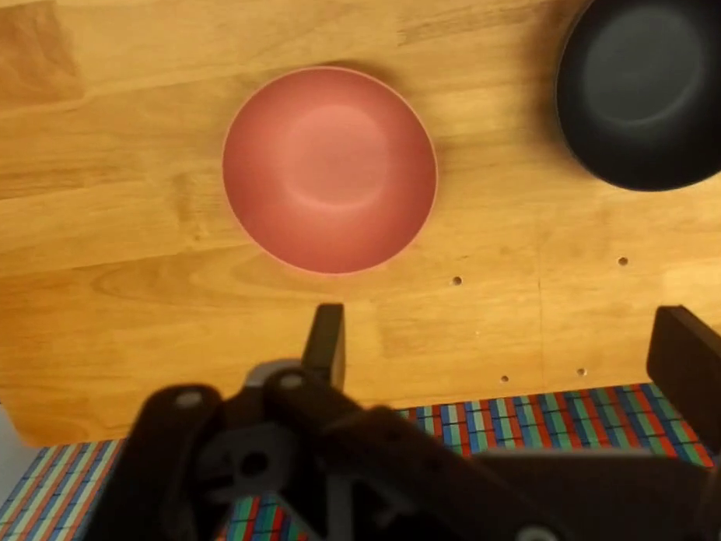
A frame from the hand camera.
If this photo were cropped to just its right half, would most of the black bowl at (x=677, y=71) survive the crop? Yes
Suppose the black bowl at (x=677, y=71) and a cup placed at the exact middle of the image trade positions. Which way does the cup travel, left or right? Right
